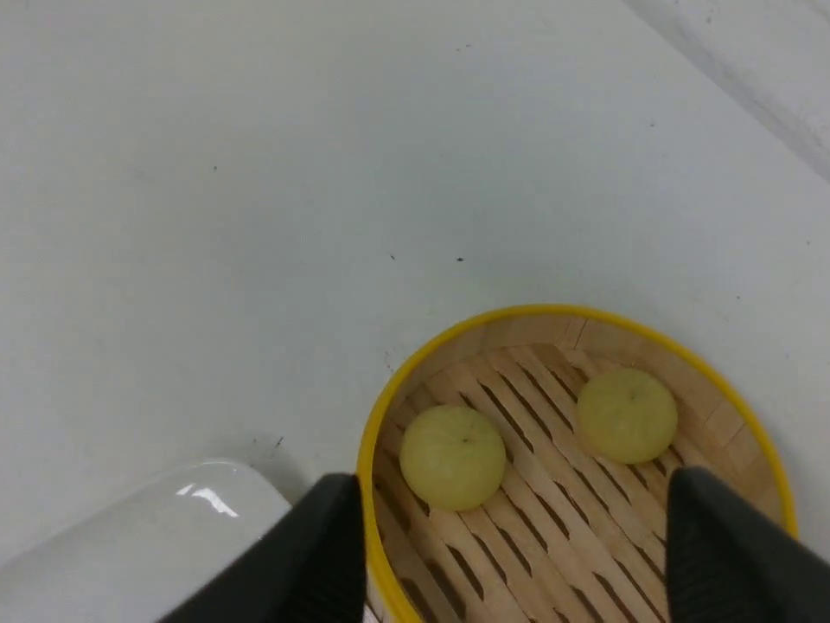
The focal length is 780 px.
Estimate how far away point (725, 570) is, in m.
0.093
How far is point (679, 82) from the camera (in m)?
0.730
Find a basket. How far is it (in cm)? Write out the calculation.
Location: (552, 555)
Endpoints: (358, 465), (779, 462)
Apparent size = √((779 - 358)² + (465 - 462)²) = 421 px
True size ≈ 22.0 cm
Depth = focal length × true size / apparent size = 780 × 22.0 / 421 = 40.8 cm
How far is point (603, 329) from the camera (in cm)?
46.4
